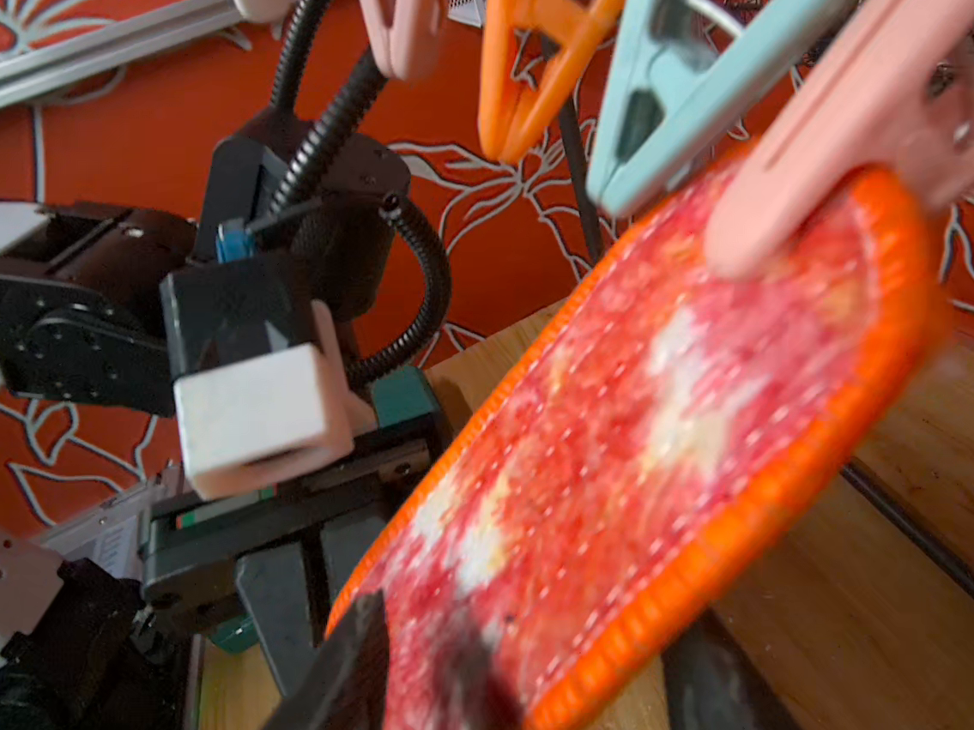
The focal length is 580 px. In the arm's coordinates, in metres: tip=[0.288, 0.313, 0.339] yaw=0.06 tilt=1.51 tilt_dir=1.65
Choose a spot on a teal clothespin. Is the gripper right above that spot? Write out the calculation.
Teal clothespin: pixel (675, 92)
Spot straight below the gripper: (527, 620)
Offset right in the image ≈ 0.040 m
Offset up in the image ≈ 0.038 m
Image right, in the arm's axes = (cos(yaw), sin(yaw)) = (cos(0.06), sin(0.06)) = (0.998, 0.060)
Image up, in the arm's axes = (-sin(yaw), cos(yaw)) = (-0.060, 0.998)
Move = offset right * image right + offset up * image up = 0.040 * (0.998, 0.060) + 0.038 * (-0.060, 0.998) = (0.038, 0.040) m
Goal = tip + move = (0.288, 0.313) + (0.038, 0.040) = (0.326, 0.353) m
Length of the move = sqrt(0.038^2 + 0.040^2) = 0.055 m
Lined up (within 0.02 m)? 0.055 >= 0.02, so no
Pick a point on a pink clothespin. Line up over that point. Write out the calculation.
Pink clothespin: pixel (864, 113)
Spot straight below the gripper: (527, 620)
Offset right in the image ≈ 0.056 m
Offset up in the image ≈ 0.012 m
Image right, in the arm's axes = (cos(yaw), sin(yaw)) = (cos(0.06), sin(0.06)) = (0.998, 0.060)
Image up, in the arm's axes = (-sin(yaw), cos(yaw)) = (-0.060, 0.998)
Move = offset right * image right + offset up * image up = 0.056 * (0.998, 0.060) + 0.012 * (-0.060, 0.998) = (0.055, 0.015) m
Goal = tip + move = (0.288, 0.313) + (0.055, 0.015) = (0.343, 0.328) m
Length of the move = sqrt(0.055^2 + 0.015^2) = 0.057 m
Lined up before moving (within 0.02 m)? 0.057 >= 0.02, so no
